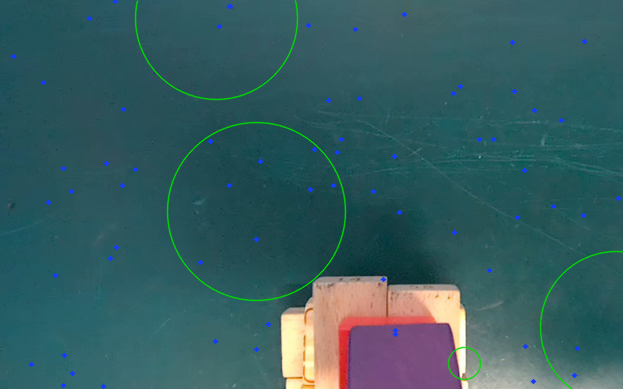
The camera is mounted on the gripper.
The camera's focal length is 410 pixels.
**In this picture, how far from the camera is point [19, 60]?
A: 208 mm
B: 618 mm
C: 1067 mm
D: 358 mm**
A

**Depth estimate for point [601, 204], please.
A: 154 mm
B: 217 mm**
A

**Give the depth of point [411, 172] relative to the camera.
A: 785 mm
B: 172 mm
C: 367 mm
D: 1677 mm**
B

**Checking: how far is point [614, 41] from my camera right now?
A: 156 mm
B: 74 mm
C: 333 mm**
A

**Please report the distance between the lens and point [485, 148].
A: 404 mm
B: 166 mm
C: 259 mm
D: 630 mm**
B

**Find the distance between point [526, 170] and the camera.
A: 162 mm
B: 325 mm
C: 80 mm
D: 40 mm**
A

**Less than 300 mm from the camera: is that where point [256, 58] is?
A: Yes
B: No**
A

